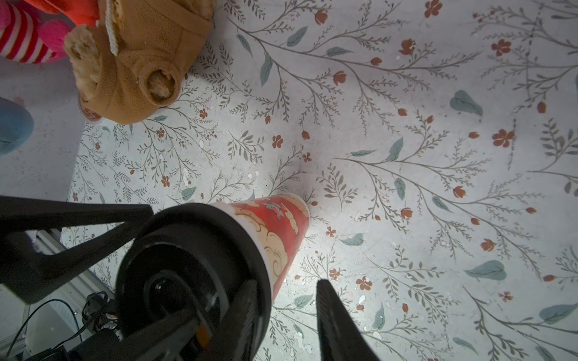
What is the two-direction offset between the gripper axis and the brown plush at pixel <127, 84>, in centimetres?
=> 20.8 centimetres left / 7.1 centimetres up
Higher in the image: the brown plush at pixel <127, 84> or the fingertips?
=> the brown plush at pixel <127, 84>
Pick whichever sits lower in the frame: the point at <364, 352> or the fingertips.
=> the point at <364, 352>
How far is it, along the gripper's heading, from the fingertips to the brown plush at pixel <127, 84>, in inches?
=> about 8.6 inches
